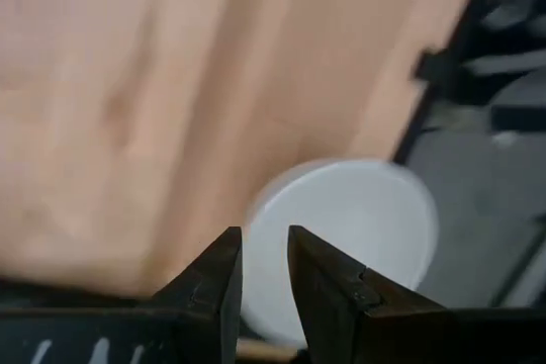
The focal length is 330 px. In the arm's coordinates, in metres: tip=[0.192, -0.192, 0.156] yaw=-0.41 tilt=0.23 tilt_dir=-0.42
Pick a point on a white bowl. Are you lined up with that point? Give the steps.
White bowl: at (392, 236)
Going straight down, the gripper lands at: (201, 141)
Offset right in the image ≈ 0.133 m
Offset up in the image ≈ -0.064 m
Image right, in the arm's axes = (cos(yaw), sin(yaw)) = (cos(-0.41), sin(-0.41)) = (0.917, -0.399)
Image up, in the arm's axes = (-sin(yaw), cos(yaw)) = (0.399, 0.917)
Move = offset right × image right + offset up × image up = 0.133 × (0.917, -0.399) + (-0.064) × (0.399, 0.917) = (0.096, -0.112) m
Target = tip + move = (0.192, -0.192) + (0.096, -0.112) = (0.288, -0.304) m
Length of the move = √(0.096² + (-0.112)²) = 0.148 m
Lined up (within 0.02 m)? 0.148 ≥ 0.02, so no
